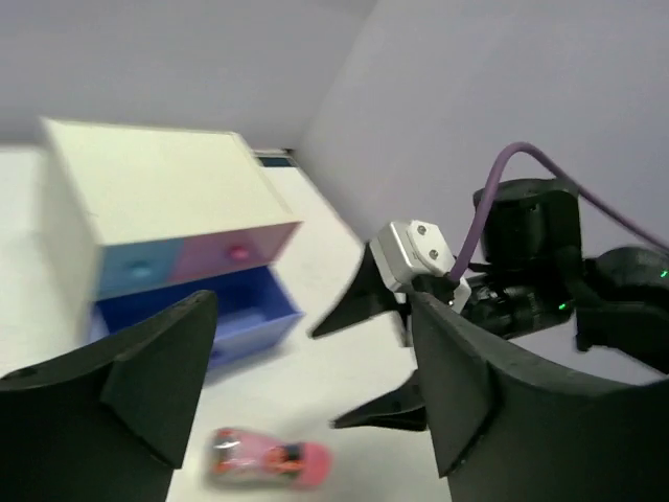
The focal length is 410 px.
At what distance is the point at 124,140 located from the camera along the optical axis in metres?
0.439

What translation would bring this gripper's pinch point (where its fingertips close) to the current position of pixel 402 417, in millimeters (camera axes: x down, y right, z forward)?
(111, 65, 171)

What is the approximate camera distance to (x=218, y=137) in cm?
53.3

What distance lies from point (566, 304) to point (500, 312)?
5.1 centimetres

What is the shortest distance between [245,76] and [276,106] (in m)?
0.113

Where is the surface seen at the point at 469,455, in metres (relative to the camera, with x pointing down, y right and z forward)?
(0.043, 0.031, 0.088)

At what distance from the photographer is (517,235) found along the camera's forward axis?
0.290 metres

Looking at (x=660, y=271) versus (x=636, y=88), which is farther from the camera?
(x=636, y=88)

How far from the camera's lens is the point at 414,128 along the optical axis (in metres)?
0.769

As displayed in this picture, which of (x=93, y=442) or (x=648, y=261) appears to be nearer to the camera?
(x=93, y=442)

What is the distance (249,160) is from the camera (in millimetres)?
532

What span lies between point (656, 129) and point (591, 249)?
0.177 meters

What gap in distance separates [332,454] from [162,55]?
24.09 inches

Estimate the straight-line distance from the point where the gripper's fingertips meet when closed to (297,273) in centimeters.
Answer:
53.1

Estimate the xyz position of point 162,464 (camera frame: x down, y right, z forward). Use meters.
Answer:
(0.053, -0.041, 0.103)

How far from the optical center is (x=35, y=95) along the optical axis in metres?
0.555

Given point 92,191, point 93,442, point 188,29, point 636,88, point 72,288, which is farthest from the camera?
point 188,29

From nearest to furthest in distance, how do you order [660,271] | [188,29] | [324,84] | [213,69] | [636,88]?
[660,271] → [636,88] → [188,29] → [213,69] → [324,84]

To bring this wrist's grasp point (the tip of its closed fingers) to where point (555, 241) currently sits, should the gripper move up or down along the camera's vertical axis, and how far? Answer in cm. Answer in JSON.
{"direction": "up", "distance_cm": 2.7}

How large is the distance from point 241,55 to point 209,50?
62 millimetres

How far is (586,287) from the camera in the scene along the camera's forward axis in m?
0.286

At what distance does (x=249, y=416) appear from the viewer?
472 millimetres

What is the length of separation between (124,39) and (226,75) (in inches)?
7.12

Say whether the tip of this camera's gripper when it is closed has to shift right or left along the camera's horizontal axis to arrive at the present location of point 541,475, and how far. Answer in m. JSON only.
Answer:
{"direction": "right", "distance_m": 0.038}

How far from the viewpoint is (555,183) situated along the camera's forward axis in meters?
0.283

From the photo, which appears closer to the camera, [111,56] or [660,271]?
[660,271]

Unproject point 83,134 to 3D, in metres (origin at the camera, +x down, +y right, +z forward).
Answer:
(-0.123, -0.248, 0.414)
